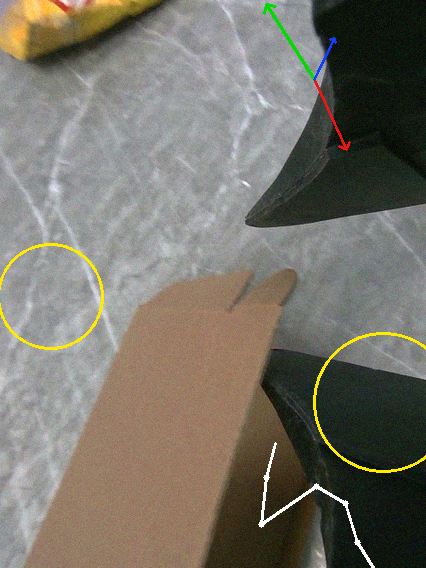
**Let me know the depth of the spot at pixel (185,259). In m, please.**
0.285

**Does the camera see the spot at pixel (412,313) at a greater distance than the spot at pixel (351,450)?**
yes

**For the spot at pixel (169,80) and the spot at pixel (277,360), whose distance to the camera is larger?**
spot at pixel (169,80)

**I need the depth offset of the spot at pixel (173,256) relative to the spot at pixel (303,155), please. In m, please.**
0.202

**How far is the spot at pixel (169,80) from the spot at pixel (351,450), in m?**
0.383

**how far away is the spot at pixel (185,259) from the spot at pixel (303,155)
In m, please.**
0.204

